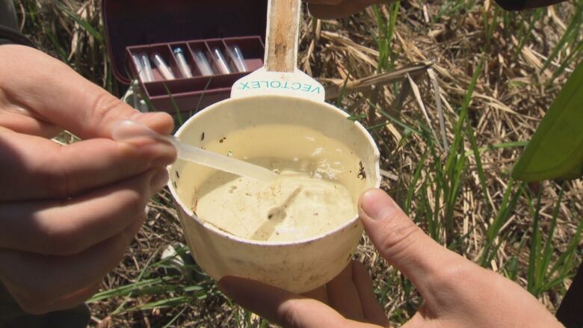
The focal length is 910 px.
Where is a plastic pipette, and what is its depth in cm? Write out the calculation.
Position in the image: (192, 151)
Endpoints: (114, 125), (276, 178)
Apparent size = √((276 − 114)² + (178 − 125)²) = 170 px
True size ≈ 9.0 cm
Depth = focal length × true size ÷ apparent size = 910 × 9.0 ÷ 170 = 48.2 cm
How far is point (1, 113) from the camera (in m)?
0.483
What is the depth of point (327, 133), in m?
0.571
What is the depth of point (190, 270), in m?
0.671
